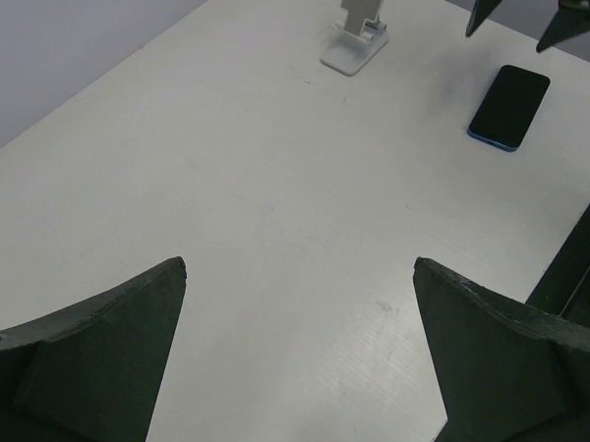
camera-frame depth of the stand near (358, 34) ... 0.57 meters
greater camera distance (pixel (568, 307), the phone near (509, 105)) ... The phone near (509, 105)
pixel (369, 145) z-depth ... 0.53 meters
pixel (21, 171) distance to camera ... 0.57 meters
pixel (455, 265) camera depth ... 0.44 meters
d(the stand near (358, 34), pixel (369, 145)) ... 0.18 meters
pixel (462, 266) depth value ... 0.44 meters
